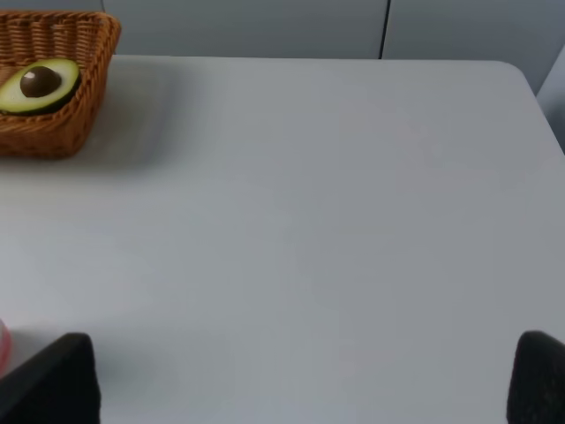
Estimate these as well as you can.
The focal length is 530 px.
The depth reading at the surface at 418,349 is 40 centimeters.
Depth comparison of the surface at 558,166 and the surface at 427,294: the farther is the surface at 558,166.
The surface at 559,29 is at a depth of 66 centimeters.
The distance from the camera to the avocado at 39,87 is 50 centimeters.
